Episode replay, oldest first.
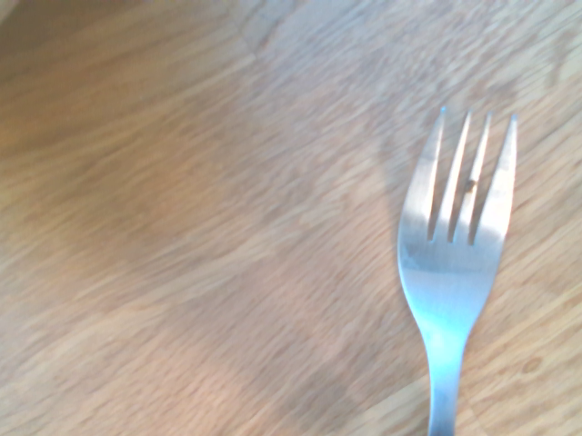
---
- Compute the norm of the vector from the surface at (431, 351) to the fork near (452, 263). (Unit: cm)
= 2.5
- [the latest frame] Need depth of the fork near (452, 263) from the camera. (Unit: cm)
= 15.7
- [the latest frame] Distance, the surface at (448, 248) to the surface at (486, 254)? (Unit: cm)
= 1.1
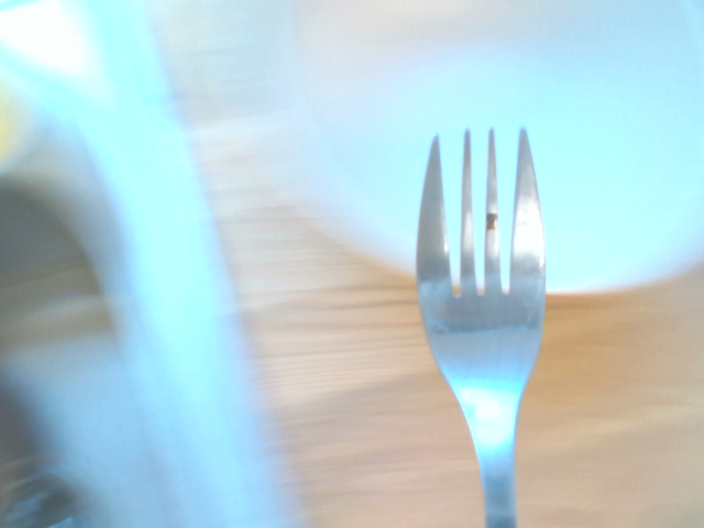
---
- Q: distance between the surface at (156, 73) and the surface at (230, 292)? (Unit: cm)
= 10.8
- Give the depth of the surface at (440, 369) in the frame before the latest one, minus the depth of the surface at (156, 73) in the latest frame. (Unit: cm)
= -15.7
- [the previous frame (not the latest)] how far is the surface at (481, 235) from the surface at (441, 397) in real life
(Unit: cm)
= 4.7
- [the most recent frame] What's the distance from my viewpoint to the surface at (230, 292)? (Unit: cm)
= 30.3
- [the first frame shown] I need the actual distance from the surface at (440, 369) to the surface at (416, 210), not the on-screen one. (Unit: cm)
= 4.5
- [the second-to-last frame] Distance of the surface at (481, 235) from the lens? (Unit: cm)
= 15.8
